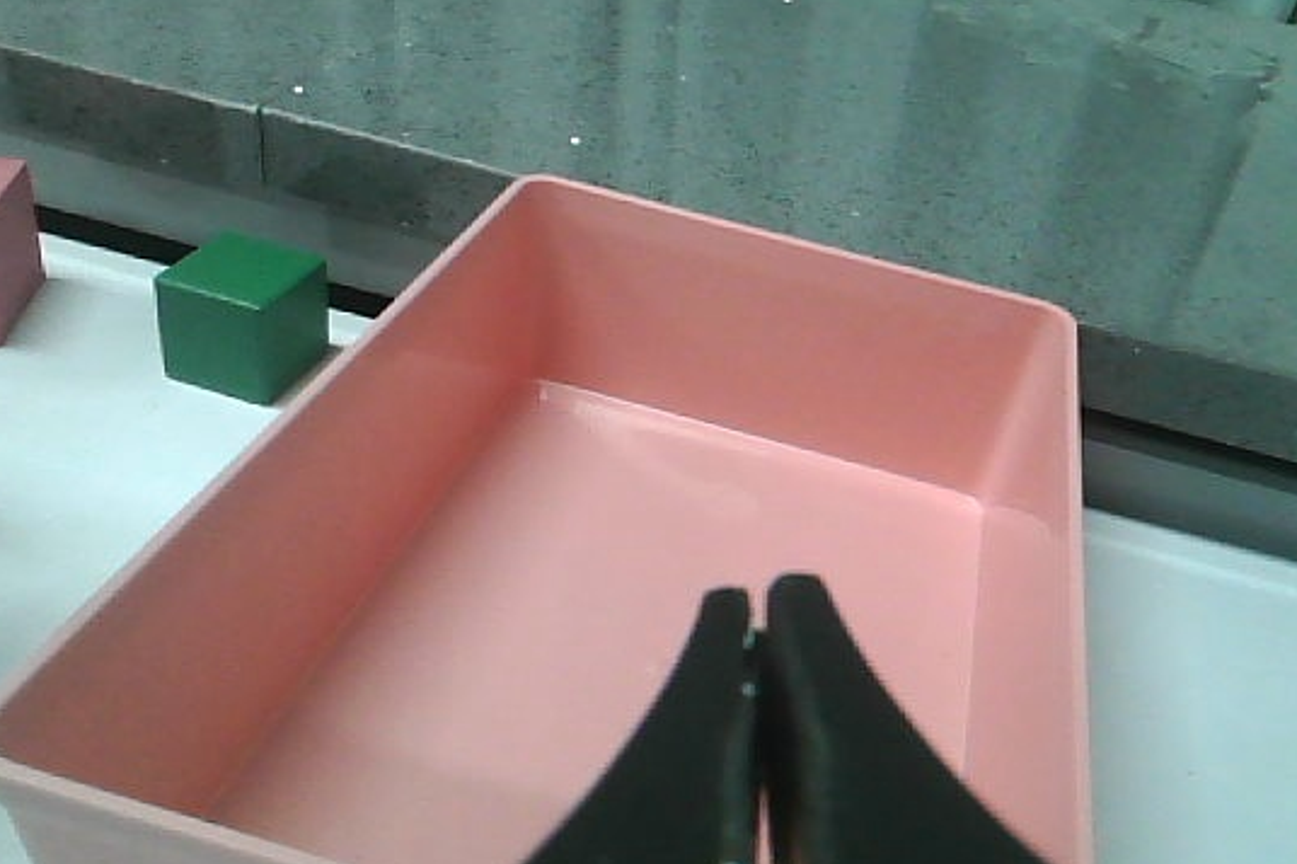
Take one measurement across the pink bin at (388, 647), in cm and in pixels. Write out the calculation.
True size ≈ 26.7 cm
Opposite edges: (118, 577), (1078, 548)
Size in the image = √((1078 − 118)² + (577 − 548)²) = 960 px
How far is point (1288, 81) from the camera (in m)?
0.88
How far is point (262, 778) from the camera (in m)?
0.36
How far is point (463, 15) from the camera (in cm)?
67.6
